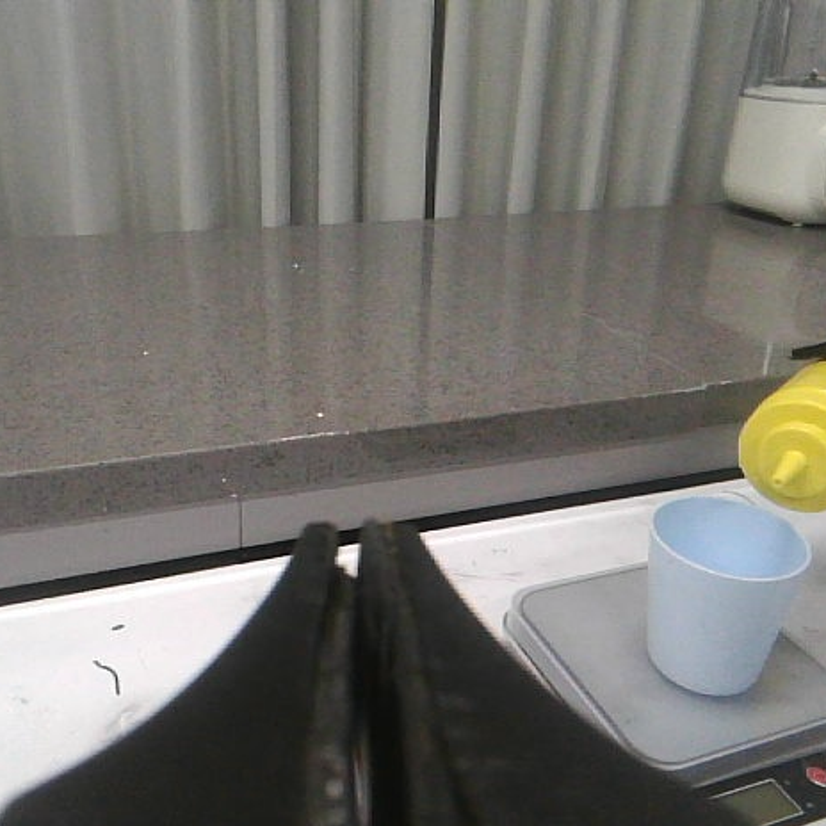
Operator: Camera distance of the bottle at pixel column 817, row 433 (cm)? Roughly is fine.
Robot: about 44 centimetres
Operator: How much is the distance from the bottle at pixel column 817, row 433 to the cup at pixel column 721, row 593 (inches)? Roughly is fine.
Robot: about 4 inches
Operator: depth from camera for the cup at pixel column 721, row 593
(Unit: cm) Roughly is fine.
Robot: about 42 centimetres
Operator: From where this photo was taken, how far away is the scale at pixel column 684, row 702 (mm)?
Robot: about 454 millimetres
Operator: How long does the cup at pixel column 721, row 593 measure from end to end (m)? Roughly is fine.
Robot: about 0.10 metres
